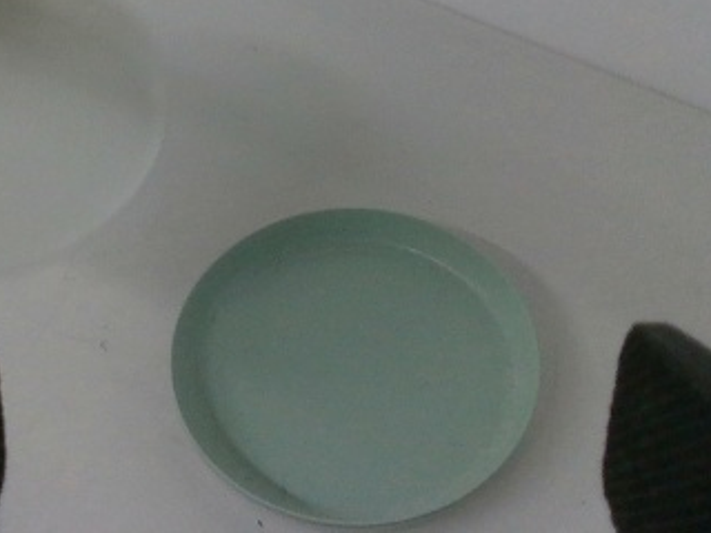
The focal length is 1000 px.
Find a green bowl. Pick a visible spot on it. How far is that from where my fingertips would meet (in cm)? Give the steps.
Where the fingertips would meet: at (309, 398), depth ≈ 11.9 cm
Green bowl: at (354, 358), depth ≈ 52.9 cm
Ahead = object depth - fingertip depth = 52.9 - 11.9 = 41.0 cm
Right of the fingertips ≈ 4.6 cm
Down from the fingertips ≈ 8.8 cm
Total distance = √(ahead² + right² + down²) = √(41.0² + 4.6² + 8.8²) = 42.2 cm
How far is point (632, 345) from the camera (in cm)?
11.3
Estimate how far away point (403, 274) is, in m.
0.56
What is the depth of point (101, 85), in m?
0.56
